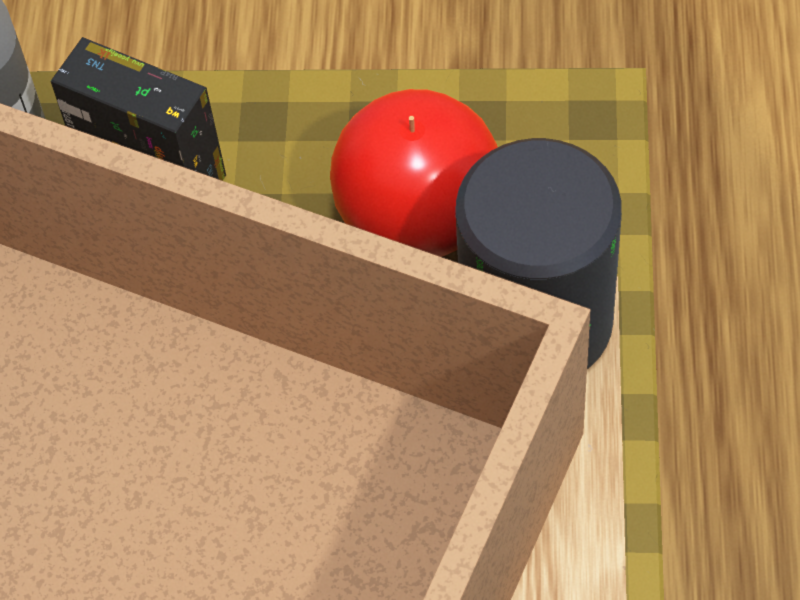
Q: Give me the depth of the spot at pixel (187,74). Answer in cm.
A: approx. 110.8 centimetres
Q: Report the depth value at the box @ (138,107). Answer in cm.
A: approx. 100.2 centimetres
Q: Range to the can @ (545,226) in cm?
A: approx. 92.0 centimetres
Q: Which of the spot at pixel (377,393) or the spot at pixel (465,65) is the shorter distance from the camera?
A: the spot at pixel (377,393)
Q: need distance the spot at pixel (453,253) to the spot at pixel (108,155)
Answer in cm.
A: approx. 19.5 centimetres
